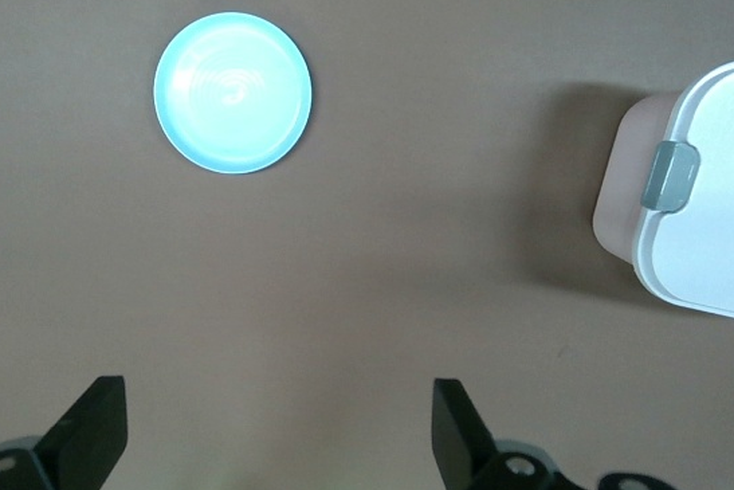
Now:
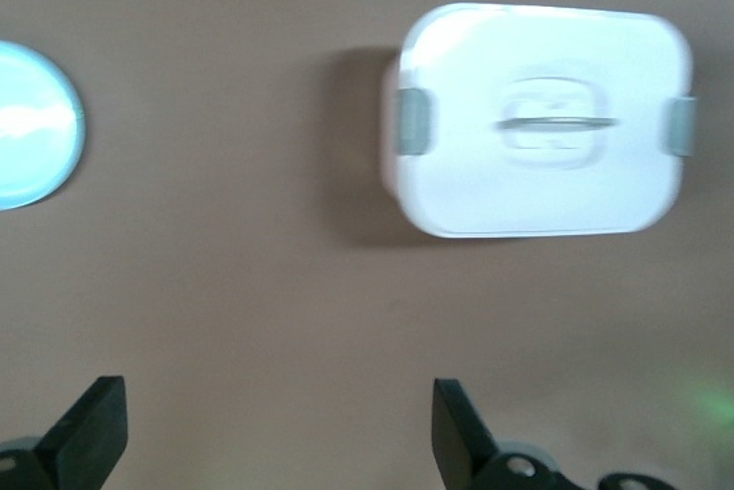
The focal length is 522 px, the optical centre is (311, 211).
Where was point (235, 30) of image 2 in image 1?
[478, 43]
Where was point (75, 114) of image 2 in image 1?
[304, 98]
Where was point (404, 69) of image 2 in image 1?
[679, 121]
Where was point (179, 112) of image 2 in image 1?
[403, 113]
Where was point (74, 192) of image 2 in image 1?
[287, 169]
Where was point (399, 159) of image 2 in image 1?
[646, 212]
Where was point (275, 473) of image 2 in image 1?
[402, 483]
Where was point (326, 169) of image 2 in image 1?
[532, 200]
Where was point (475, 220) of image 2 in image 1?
[710, 294]
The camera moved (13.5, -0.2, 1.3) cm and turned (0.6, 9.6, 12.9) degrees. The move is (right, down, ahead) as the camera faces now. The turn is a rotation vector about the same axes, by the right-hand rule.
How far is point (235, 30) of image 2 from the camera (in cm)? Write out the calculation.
In image 1: (478, 43)
Lens distortion: small
Without the rotation = (478, 43) rotated by (-0.6, -9.6, -12.9) degrees = (347, 32)
Disparity in x = 347 − 235 = 112 px
Pixels from centre = 347 − 311 = 36 px
Depth = (focal length × move right − pixels from centre × move ahead) / disparity = (522 × 13.5 − 36 × 1.3) / 112 = (7047 − 46.8) / 112 = 7000.2 / 112 = 62.5 cm
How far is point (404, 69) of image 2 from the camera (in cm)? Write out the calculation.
In image 1: (679, 121)
Lens distortion: small
Without the rotation = (679, 121) rotated by (-0.6, -9.6, -12.9) degrees = (536, 71)
Disparity in x = 536 − 404 = 132 px
Pixels from centre = 536 − 311 = 225 px
Depth = (focal length × move right − pixels from centre × move ahead) / disparity = (522 × 13.5 − 225 × 1.3) / 132 = (7047 − 292.5) / 132 = 6754.5 / 132 = 51.2 cm
